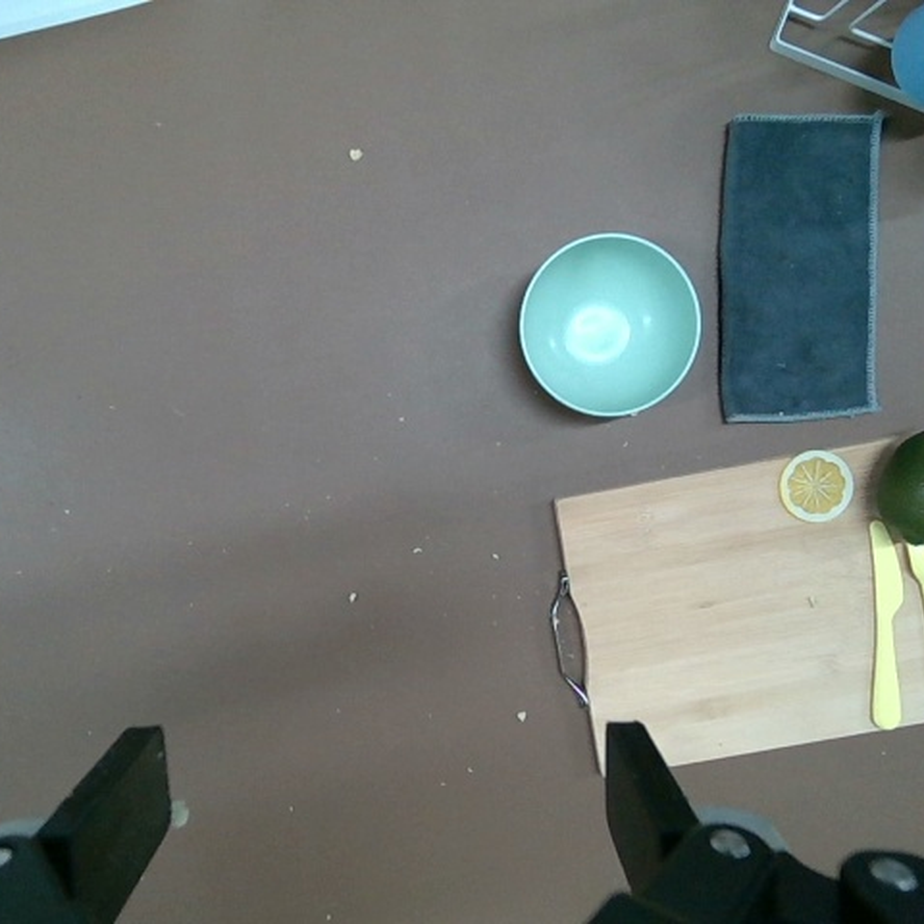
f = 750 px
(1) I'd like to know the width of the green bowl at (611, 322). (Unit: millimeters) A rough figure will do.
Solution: 132 mm
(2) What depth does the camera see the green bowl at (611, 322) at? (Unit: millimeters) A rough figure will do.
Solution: 583 mm
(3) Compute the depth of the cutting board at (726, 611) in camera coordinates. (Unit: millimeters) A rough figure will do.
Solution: 599 mm
